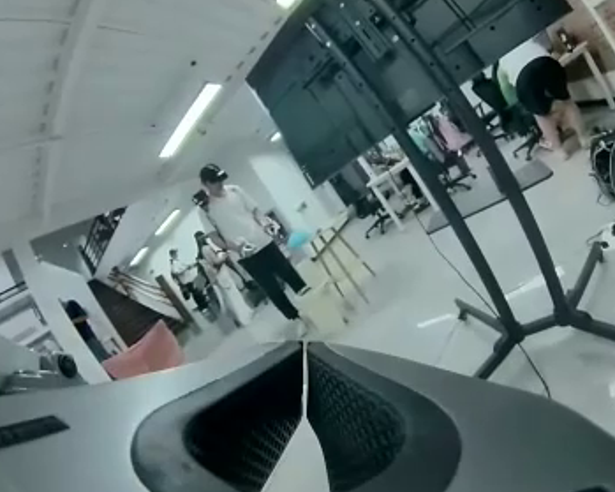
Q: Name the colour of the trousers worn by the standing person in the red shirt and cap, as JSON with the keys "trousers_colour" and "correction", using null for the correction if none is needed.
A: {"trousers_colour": "black", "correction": "The shirt is white, not red."}
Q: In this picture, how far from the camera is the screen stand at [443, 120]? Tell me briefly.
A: About 293 centimeters.
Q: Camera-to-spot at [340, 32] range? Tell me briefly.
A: Roughly 74 centimeters from the viewpoint.
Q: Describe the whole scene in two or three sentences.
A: A tilted view shows a bright indoor workspace with a pale, glossy floor and strip lights on a white ceiling. A large screen on a dark wheeled stand fills the upper right, with desks, office chairs and a person bending over behind it. A person in a cap stands near the middle, with other people behind them and a staircase to the left.
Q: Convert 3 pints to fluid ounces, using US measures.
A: 48 US fluid ounces
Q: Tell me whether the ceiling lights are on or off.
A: They're on.
